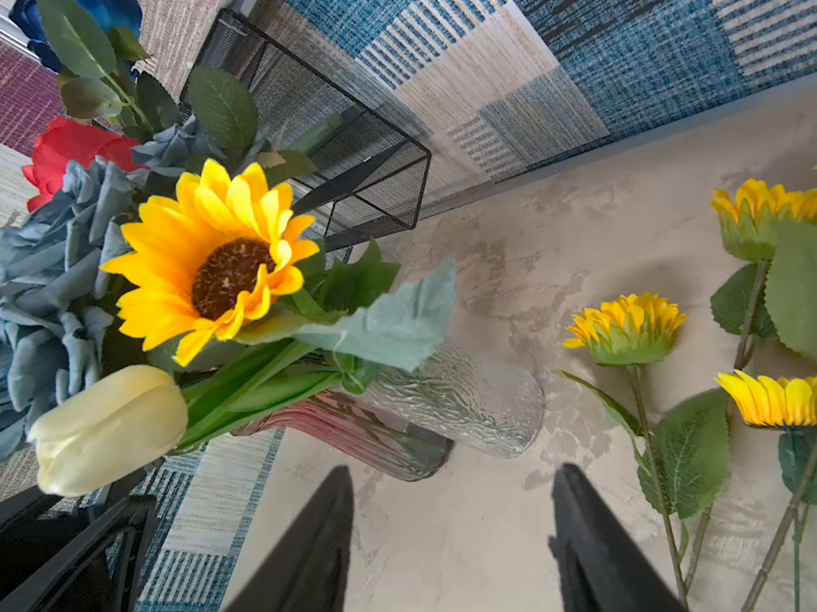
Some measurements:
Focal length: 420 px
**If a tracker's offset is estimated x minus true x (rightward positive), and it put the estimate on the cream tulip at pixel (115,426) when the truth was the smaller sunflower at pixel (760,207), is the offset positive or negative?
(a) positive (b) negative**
(b)

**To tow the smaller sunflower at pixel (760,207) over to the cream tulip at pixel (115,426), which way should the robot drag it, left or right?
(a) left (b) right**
(a)

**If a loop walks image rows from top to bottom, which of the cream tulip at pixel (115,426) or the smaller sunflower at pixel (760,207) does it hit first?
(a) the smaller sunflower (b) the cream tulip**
(a)

